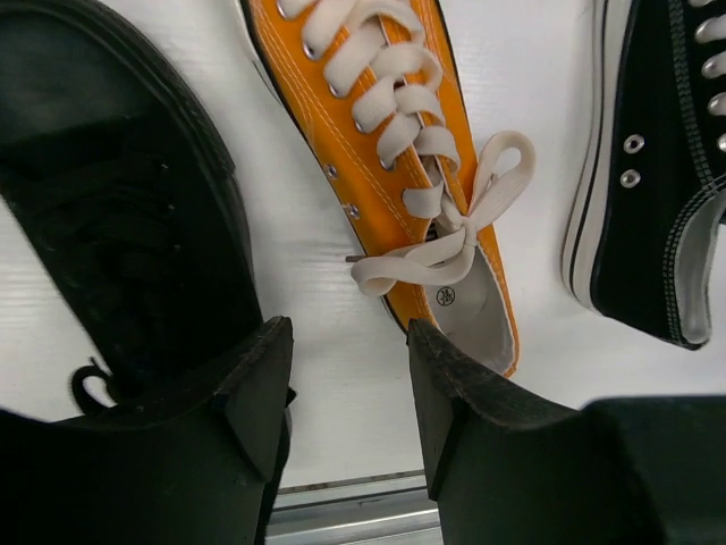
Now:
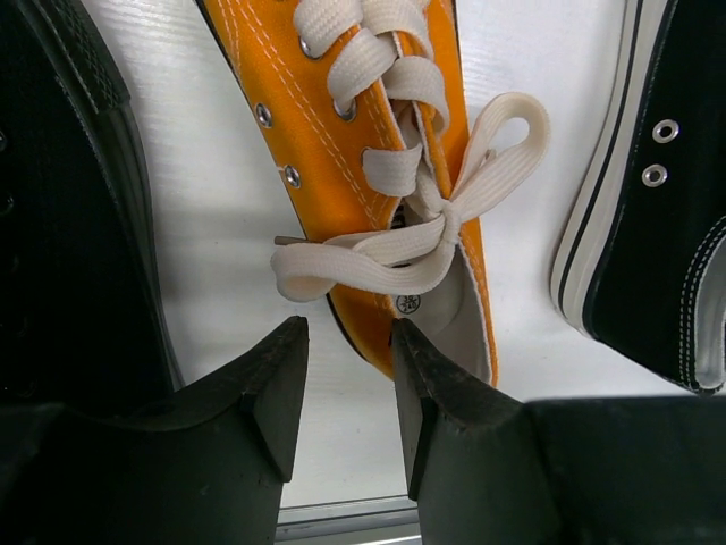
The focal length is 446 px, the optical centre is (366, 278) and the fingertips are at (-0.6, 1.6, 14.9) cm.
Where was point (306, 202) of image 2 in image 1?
[364, 228]
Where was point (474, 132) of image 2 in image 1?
[482, 164]
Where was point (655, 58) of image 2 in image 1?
[618, 92]
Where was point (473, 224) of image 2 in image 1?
[488, 230]
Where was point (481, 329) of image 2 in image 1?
[503, 309]
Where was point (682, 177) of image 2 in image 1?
[651, 177]
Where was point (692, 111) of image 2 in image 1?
[652, 127]
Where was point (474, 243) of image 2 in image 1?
[490, 244]
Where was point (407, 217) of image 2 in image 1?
[438, 231]
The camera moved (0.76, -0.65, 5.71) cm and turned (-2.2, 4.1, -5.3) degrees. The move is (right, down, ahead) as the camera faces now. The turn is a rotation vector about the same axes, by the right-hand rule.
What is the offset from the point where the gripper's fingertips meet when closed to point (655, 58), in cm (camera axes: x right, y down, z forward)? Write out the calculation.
Same point in image 1: (618, 92)
Lens distortion: small
Without the rotation = (618, 92) rotated by (2.2, -4.1, 5.3) degrees = (597, 101)
Shift in x = 597 − 655 = -58 px
Pixels from centre = 597 − 366 = 231 px
Depth = (focal length × move right − pixels from centre × move ahead) / shift = (446 × 0.76 − 231 × 5.71) / (-58) = (338.96 − 1319.01) / (-58) = -980.05 / (-58) = 16.9 cm
Right of the camera ≈ 11.1 cm
Down from the camera ≈ -8.5 cm
From the fingertips = (right, down, depth) − fingertips = (11.1, -8.5, 16.9) − (-0.6, 1.6, 14.9) = (11.7, -10.1, 2.0) cm
Would the fingertips close on that exact spot? no
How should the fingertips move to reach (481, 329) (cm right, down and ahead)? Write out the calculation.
Same point in image 1: (503, 309)
Lens distortion: small
Without the rotation = (503, 309) rotated by (2.2, -4.1, 5.3) degrees = (466, 302)
Shift in y = 302 − 329 = -27 px
Pixels from centre = 302 − 278 = 24 px
Depth = (focal length × move down − pixels from centre × move ahead) / shift = (446 × (-0.65) − 24 × 5.71) / (-27) = (-289.9 − 137.04) / (-27) = -426.94 / (-27) = 15.8 cm
Right of the camera = (x − centre x) × depth / focal length = (481 − 366) × 15.8 / 446 = 4.1 cm
Down from the camera = (y − centre y) × depth / focal length = (329 − 278) × 15.8 / 446 = 1.8 cm
From the fingertips = (right, down, depth) − fingertips = (4.1, 1.8, 15.8) − (-0.6, 1.6, 14.9) = (4.7, 0.2, 0.9) cm
Would the fingertips close on that exact spot? maybe
